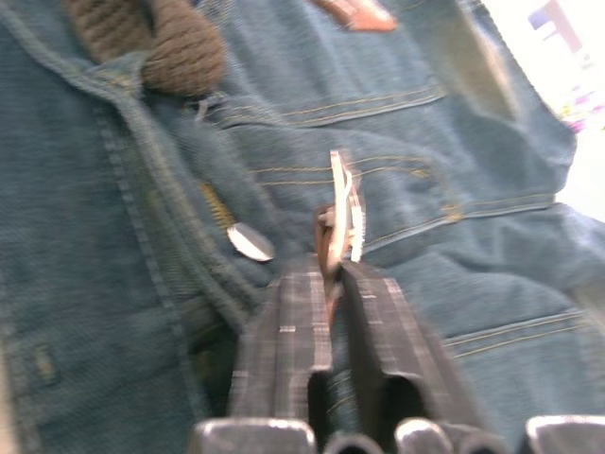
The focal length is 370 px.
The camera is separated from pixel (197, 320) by 4 inches.
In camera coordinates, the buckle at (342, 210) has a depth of 4 inches.
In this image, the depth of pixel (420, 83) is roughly 10 inches.
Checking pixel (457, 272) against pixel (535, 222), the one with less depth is pixel (457, 272).
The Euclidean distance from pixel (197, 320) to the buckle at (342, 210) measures 2 inches.
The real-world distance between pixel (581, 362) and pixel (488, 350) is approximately 3 inches.
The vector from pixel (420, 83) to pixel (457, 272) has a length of 6 inches.
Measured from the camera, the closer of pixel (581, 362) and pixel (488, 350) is pixel (488, 350).
